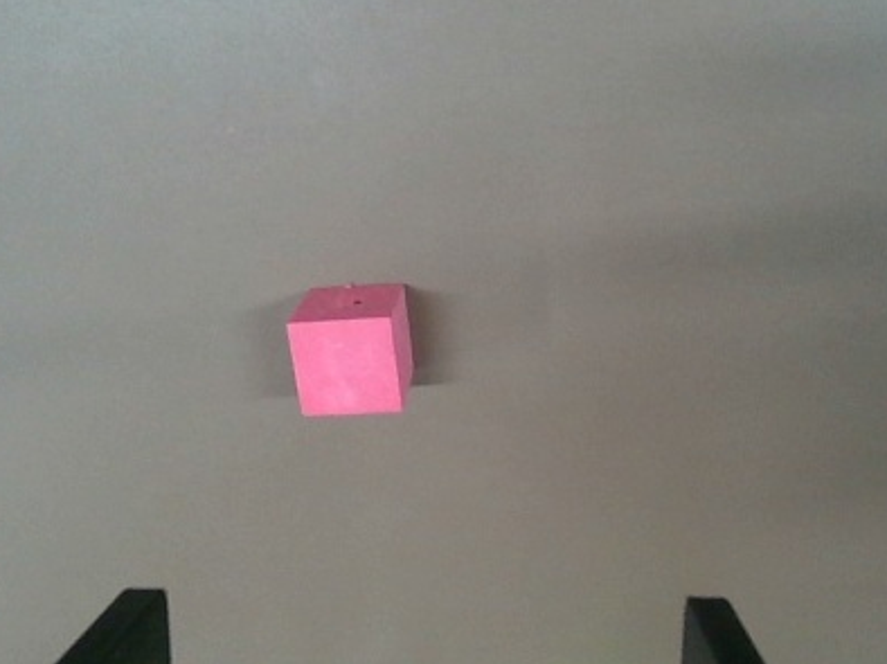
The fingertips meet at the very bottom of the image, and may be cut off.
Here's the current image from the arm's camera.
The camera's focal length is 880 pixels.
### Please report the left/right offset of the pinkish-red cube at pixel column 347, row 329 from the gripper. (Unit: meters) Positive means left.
0.066

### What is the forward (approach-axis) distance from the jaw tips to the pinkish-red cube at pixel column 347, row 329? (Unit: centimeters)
33.2

